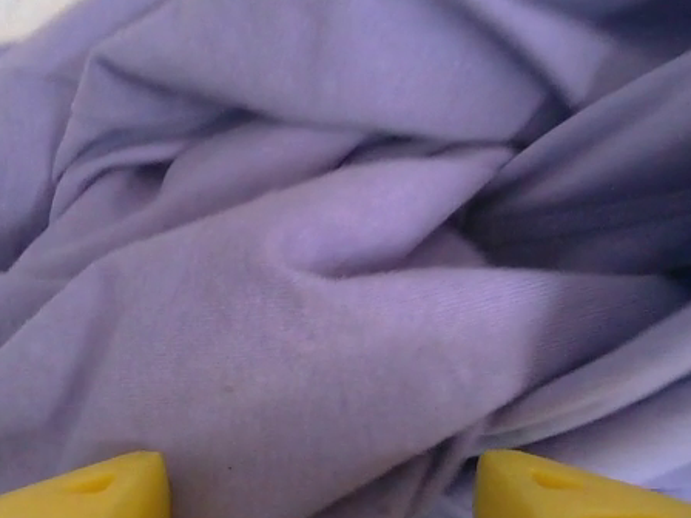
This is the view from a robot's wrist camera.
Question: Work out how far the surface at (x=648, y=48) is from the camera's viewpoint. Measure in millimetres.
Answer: Depth: 121 mm.

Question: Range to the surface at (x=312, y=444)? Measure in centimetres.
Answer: Estimated at 8.9 cm.

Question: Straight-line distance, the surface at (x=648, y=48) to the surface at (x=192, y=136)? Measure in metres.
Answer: Around 0.107 m.

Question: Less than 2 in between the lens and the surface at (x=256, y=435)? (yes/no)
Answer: No.

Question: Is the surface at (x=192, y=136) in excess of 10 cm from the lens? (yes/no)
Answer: Yes.

